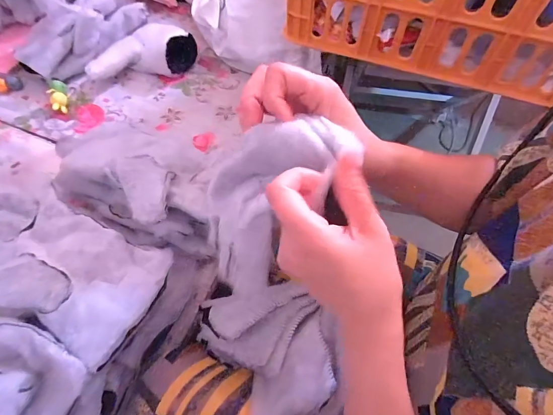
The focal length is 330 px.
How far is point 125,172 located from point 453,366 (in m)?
0.375

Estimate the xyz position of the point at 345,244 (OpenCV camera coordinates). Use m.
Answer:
(0.042, 0.023, 0.200)

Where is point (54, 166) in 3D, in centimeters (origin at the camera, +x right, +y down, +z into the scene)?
(-35.9, -6.6, 52.8)

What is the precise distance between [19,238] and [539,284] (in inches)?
18.46

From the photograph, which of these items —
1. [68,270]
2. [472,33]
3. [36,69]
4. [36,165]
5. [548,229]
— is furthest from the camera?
[36,69]

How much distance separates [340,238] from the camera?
7.92 inches

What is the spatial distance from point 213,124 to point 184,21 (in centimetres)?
33.7

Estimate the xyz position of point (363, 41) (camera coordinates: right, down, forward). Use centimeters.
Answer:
(12.5, -23.8, 46.6)

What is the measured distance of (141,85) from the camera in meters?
0.638

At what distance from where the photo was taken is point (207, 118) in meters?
0.603

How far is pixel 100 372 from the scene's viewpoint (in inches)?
11.72

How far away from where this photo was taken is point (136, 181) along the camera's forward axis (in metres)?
0.374

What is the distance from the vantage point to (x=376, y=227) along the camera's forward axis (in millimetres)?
210

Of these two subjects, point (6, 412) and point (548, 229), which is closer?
point (548, 229)

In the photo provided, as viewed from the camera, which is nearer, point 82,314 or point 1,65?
point 82,314

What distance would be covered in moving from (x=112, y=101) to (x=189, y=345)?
48.2 centimetres

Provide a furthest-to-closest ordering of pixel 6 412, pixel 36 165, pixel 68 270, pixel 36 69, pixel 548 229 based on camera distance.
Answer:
pixel 36 69 → pixel 36 165 → pixel 68 270 → pixel 6 412 → pixel 548 229

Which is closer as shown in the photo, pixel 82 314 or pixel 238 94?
pixel 82 314

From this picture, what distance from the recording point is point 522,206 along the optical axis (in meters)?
0.253

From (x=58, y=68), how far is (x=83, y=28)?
3.48 inches

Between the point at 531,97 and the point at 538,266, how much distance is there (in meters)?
0.341

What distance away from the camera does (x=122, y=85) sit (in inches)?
24.94

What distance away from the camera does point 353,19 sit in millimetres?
463
